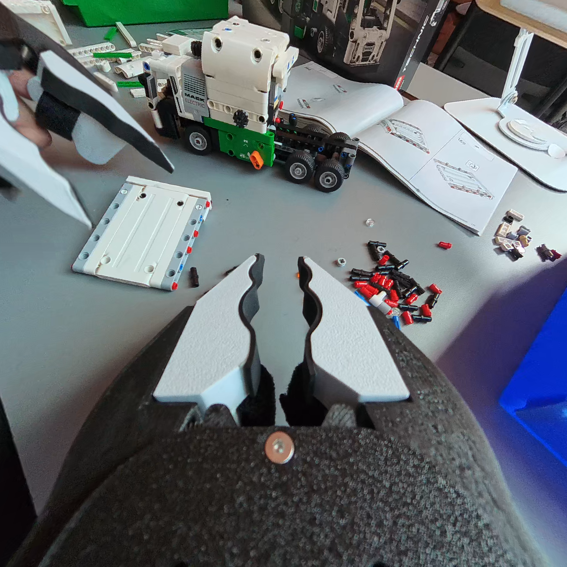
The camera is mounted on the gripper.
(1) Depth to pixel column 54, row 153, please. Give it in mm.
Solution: 235 mm
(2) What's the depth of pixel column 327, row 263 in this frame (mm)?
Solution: 209 mm
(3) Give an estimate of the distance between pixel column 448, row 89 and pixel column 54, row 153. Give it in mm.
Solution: 613 mm
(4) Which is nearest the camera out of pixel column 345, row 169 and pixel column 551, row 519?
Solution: pixel column 551, row 519
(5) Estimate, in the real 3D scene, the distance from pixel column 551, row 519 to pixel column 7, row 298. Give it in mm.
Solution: 362 mm
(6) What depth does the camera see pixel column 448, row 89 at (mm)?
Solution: 439 mm
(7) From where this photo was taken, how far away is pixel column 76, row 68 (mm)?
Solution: 180 mm
